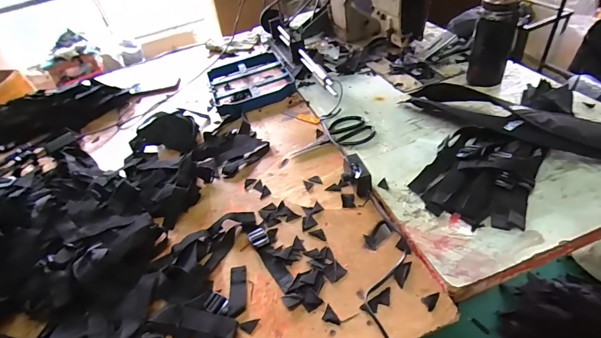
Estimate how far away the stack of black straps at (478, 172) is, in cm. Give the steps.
Opposite edges: (407, 185), (525, 222)
Physical size ~ 20.9 cm
Size in the image = sqrt((525 - 407)**2 + (222 - 185)**2) = 124 px
Focal length ~ 340 px
Depth = focal length * physical size / size in the image = 340 * 20.9 / 124 = 57.3 cm
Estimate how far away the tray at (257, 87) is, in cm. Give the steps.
Opposite edges: (214, 104), (294, 78)
Physical size ~ 23.8 cm
Size in the image = sqrt((294 - 214)**2 + (104 - 78)**2) = 84 px
Depth = focal length * physical size / size in the image = 340 * 23.8 / 84 = 96.3 cm
